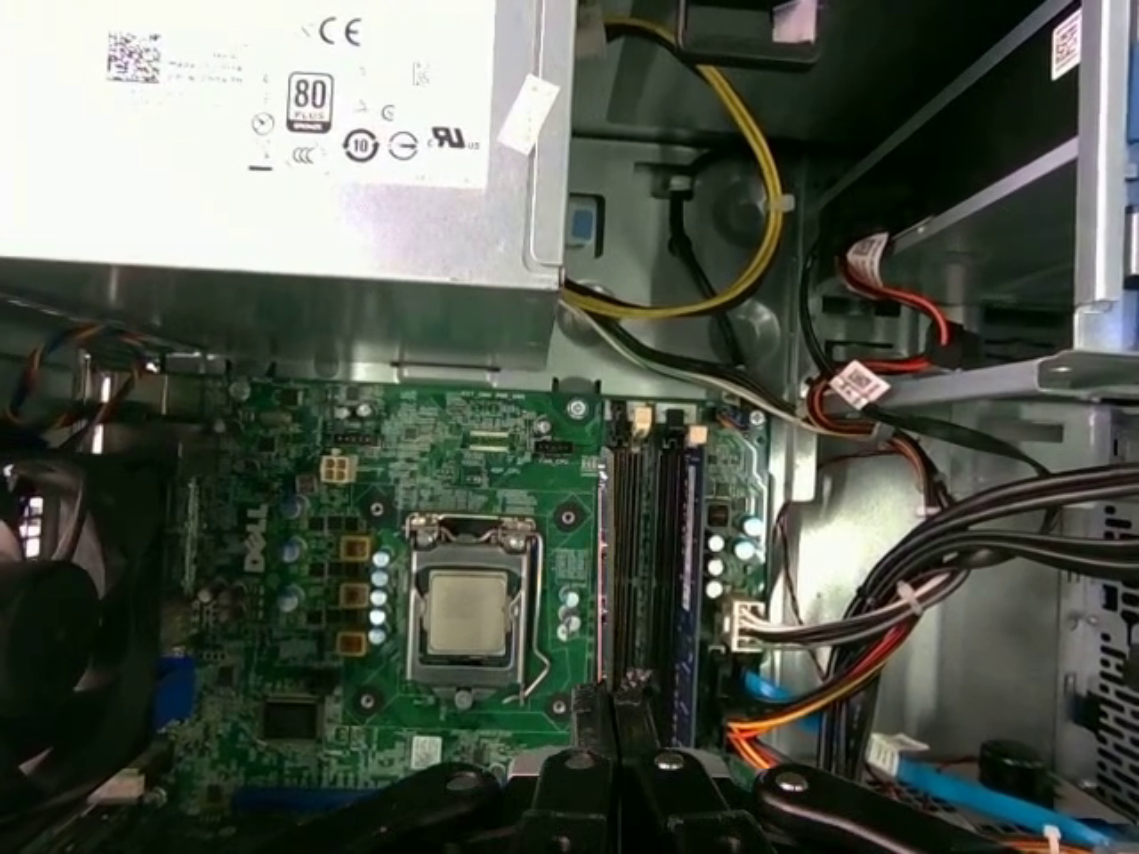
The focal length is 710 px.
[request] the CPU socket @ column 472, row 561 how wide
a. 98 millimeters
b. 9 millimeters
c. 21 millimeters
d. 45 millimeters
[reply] d.
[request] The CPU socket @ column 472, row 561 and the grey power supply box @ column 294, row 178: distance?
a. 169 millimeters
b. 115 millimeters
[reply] a.
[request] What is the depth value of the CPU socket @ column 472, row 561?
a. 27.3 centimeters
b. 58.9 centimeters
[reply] a.
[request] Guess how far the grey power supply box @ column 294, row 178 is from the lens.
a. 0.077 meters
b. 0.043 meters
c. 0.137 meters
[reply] c.
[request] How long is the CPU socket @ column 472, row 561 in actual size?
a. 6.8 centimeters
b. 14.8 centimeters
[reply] a.
